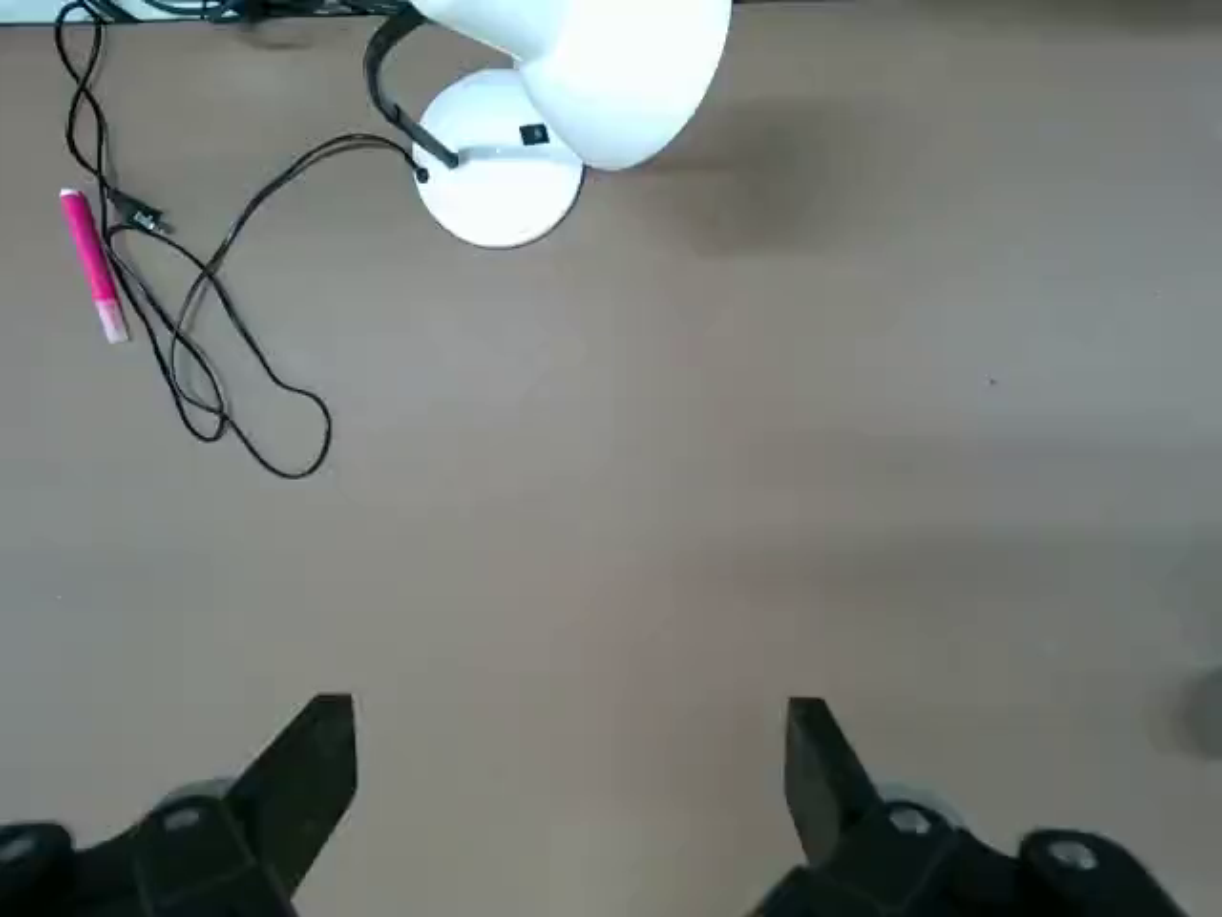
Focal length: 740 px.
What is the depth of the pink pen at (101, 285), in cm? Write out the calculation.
True size: about 13.0 cm
Opposite edges: (70, 190), (120, 340)
Size in the image = sqrt((120 - 70)^2 + (340 - 190)^2) = 158 px
Depth = focal length * true size / size in the image = 740 * 13.0 / 158 = 60.9 cm
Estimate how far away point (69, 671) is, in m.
0.68
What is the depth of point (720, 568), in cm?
62.4
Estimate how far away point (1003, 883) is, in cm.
9.2
